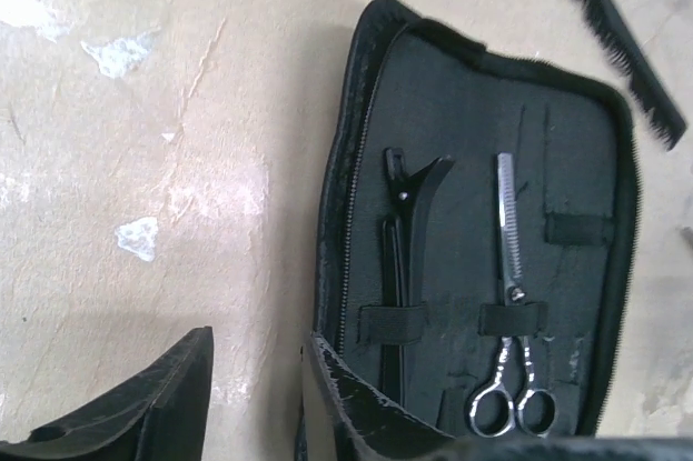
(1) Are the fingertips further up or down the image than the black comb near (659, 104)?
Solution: Down.
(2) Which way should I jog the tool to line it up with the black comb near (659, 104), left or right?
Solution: Right.
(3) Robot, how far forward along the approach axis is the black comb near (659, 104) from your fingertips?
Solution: 17.6 cm.
